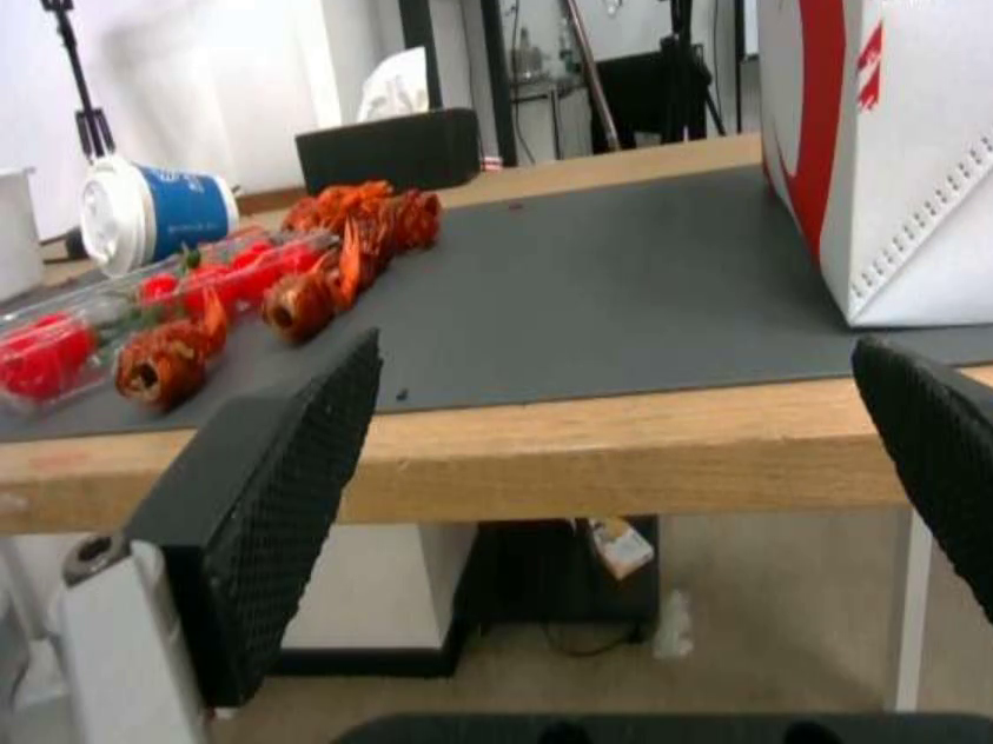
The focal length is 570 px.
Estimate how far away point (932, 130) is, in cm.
21.8
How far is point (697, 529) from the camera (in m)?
1.413
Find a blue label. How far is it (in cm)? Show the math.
Position in the image: (190, 212)
Opposite edges: (154, 211), (222, 200)
Size in the image = √((222 − 154)² + (211 − 200)²) = 69 px
Real size ≈ 7.3 cm
Distance = focal length × real size / size in the image = 570 × 7.3 / 69 = 60.3 cm
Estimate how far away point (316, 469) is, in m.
0.094
